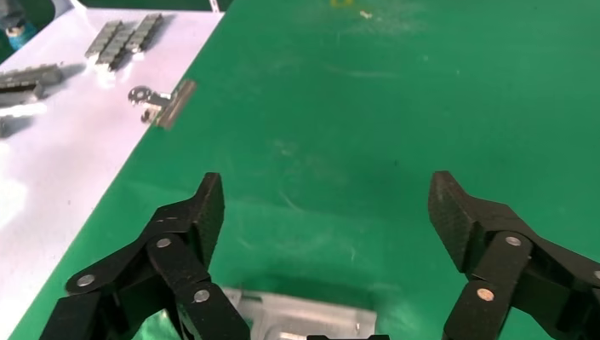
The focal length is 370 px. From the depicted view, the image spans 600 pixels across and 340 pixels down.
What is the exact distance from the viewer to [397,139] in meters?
0.381

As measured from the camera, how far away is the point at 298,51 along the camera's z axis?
1.587 ft

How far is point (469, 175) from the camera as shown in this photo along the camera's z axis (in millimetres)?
350

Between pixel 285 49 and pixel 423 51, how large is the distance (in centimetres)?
17.6

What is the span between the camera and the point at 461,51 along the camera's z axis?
45.6 cm

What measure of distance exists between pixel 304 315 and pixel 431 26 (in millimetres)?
410

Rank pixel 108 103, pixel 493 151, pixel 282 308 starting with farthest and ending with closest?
pixel 108 103 > pixel 493 151 > pixel 282 308

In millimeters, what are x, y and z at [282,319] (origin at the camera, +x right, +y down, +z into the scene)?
(-12, 104, 259)

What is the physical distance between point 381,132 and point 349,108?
0.049 metres

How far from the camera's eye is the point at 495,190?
0.339m

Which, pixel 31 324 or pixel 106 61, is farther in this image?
pixel 106 61

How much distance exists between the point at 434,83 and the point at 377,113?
0.278 feet

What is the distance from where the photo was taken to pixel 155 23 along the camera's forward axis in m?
0.734

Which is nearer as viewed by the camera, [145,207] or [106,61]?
[145,207]

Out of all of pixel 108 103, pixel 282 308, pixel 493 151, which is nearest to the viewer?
pixel 282 308

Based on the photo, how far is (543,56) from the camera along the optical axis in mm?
438

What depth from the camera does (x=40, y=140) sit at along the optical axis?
53.9cm

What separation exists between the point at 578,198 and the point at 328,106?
25.3 centimetres

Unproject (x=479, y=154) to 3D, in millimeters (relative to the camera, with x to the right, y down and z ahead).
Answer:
(177, -15, 364)

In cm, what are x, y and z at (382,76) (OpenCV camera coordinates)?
(9.9, -11.3, 44.4)

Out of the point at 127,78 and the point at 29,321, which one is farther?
the point at 127,78

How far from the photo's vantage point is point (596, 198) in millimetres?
326
